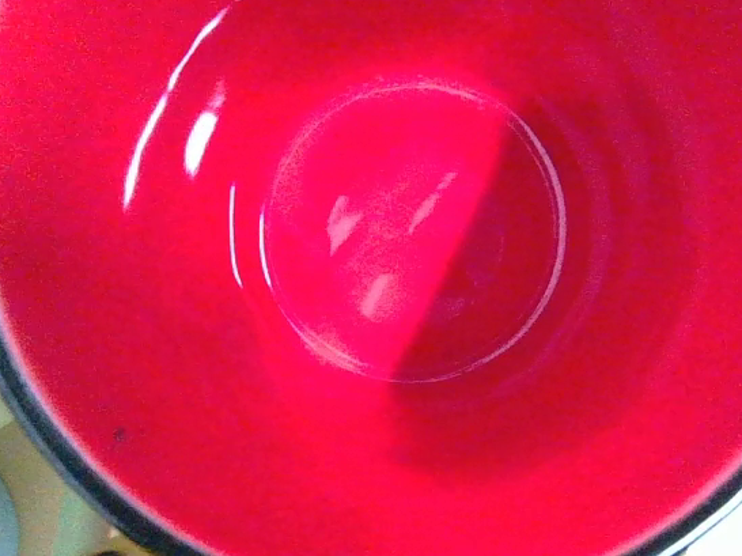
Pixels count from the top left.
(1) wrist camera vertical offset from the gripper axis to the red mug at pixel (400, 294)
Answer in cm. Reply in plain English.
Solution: Nudge it 1.7 cm up.
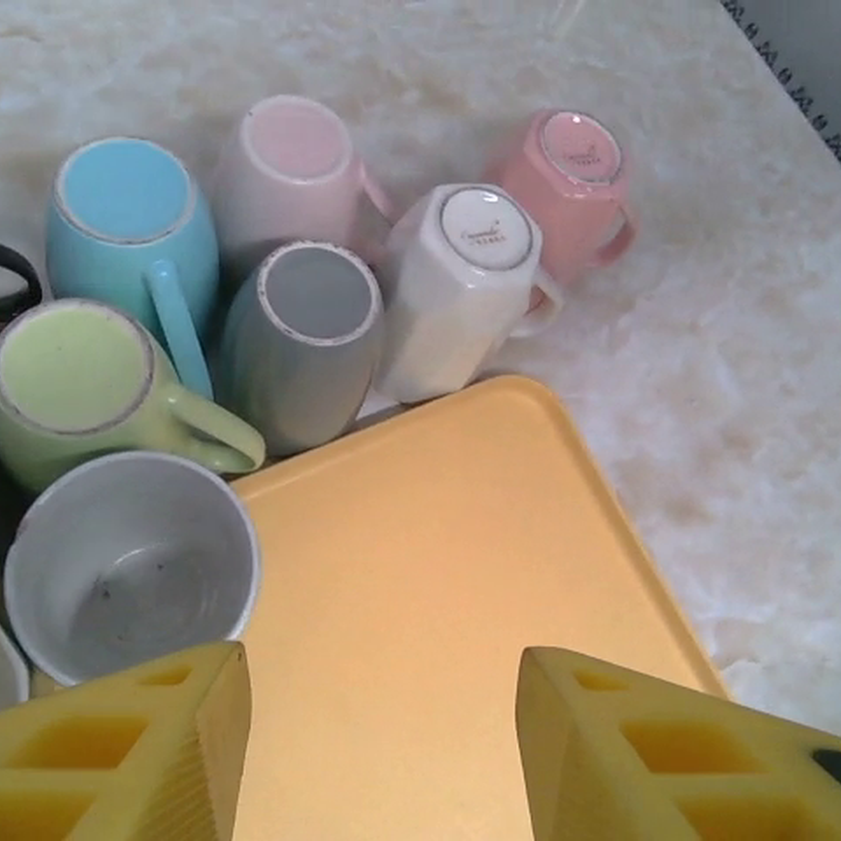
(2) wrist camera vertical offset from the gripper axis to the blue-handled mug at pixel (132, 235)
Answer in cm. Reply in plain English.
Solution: Nudge it 1.9 cm up.
